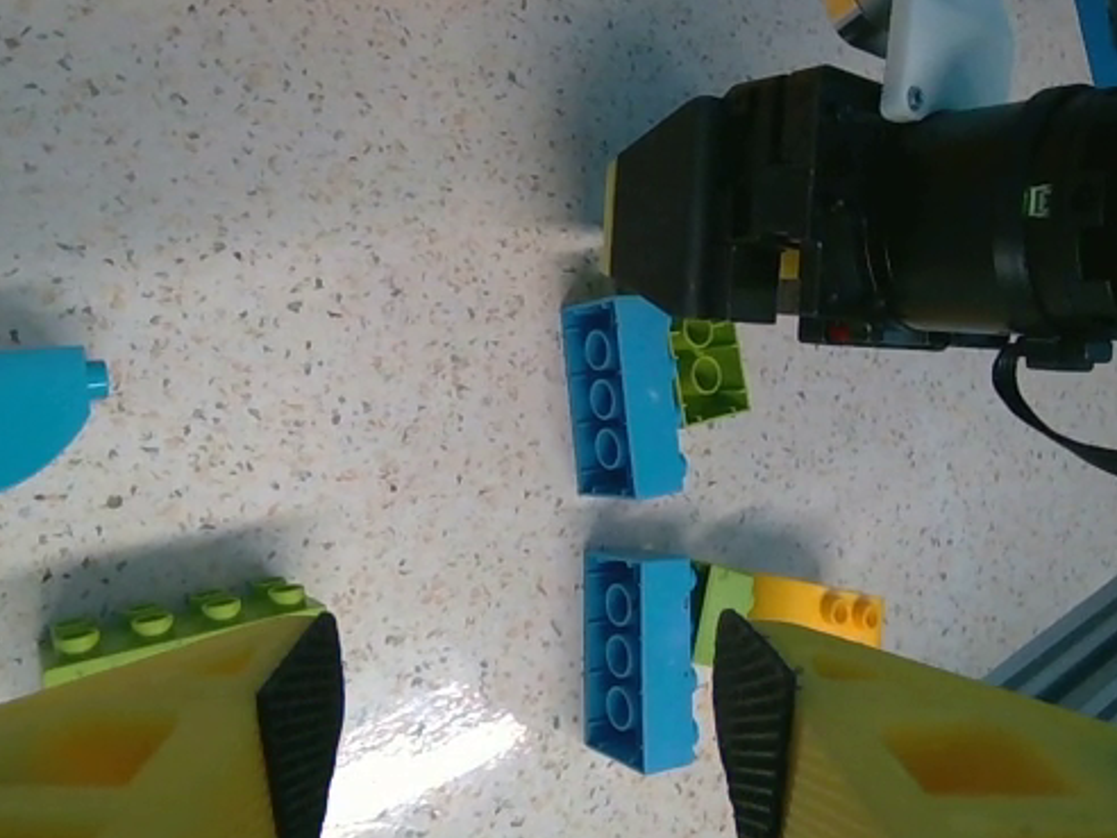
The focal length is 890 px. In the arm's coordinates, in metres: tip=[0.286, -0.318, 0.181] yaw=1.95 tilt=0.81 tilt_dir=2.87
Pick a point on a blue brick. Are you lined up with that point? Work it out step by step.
Blue brick: at (636, 659)
Spot straight below the gripper: (194, 544)
Offset right in the picture ~ 0.128 m
Offset up in the picture ~ -0.037 m
Picture right, in the arm's axes = (cos(yaw), sin(yaw)) = (cos(1.95), sin(1.95)) = (-0.370, 0.929)
Picture up, in the arm's axes = (-sin(yaw), cos(yaw)) = (-0.929, -0.370)
Move = offset right * picture right + offset up * picture up = 0.128 * (-0.370, 0.929) + (-0.037) * (-0.929, -0.370) = (-0.013, 0.133) m
Goal = tip + move = (0.286, -0.318) + (-0.013, 0.133) = (0.273, -0.185) m
Distance to move = sqrt((-0.013)**2 + 0.133**2) = 0.134 m
Lined up (within 0.02 m)? 0.134 >= 0.02, so no
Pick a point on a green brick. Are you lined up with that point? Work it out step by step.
Green brick: at (178, 618)
Spot straight below the gripper: (194, 544)
Offset right in the picture ~ -0.007 m
Offset up in the picture ~ -0.015 m
Picture right, in the arm's axes = (cos(yaw), sin(yaw)) = (cos(1.95), sin(1.95)) = (-0.370, 0.929)
Picture up, in the arm's axes = (-sin(yaw), cos(yaw)) = (-0.929, -0.370)
Move = offset right * picture right + offset up * picture up = -0.007 * (-0.370, 0.929) + (-0.015) * (-0.929, -0.370) = (0.017, -0.001) m
Goal = tip + move = (0.286, -0.318) + (0.017, -0.001) = (0.303, -0.319) m
Distance to move = sqrt(0.017**2 + (-0.001)**2) = 0.017 m
Lined up (within 0.02 m)? 0.017 < 0.02, so yes
